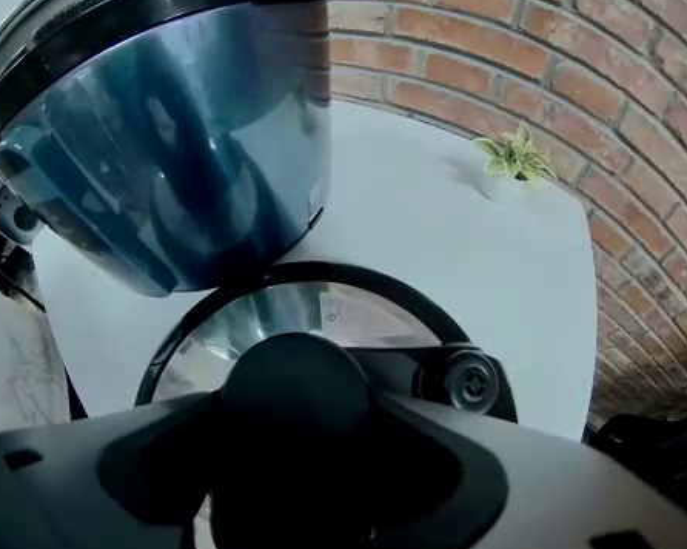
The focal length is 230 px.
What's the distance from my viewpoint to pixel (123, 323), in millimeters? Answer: Looks like 156mm.
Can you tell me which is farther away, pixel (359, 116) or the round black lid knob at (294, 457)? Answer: Pixel (359, 116) sits farther back.
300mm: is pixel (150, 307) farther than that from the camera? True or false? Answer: false
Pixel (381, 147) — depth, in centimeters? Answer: 31.2cm.
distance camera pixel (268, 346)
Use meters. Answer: The camera is 0.093m from pixel (268, 346).
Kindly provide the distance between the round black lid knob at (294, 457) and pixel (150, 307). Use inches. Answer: Close to 7.3in.
